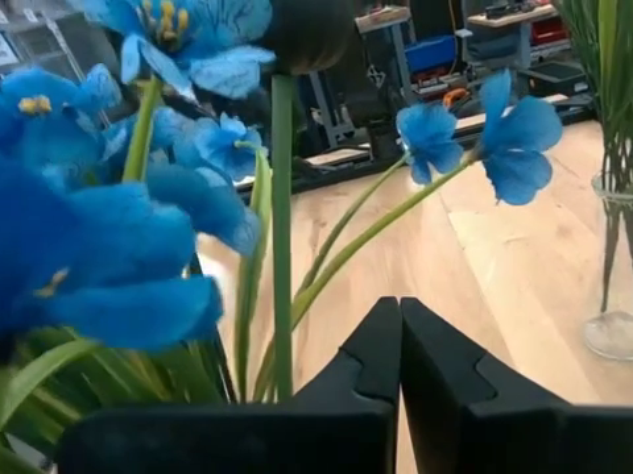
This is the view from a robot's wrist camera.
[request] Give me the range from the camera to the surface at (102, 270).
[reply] ~6.5 cm
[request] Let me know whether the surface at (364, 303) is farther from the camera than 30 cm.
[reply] yes
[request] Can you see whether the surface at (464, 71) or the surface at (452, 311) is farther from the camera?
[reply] the surface at (464, 71)
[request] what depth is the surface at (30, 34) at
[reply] ~367.1 cm
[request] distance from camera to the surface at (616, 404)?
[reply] ~27.2 cm
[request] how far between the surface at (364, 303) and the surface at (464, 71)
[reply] ~345.0 cm
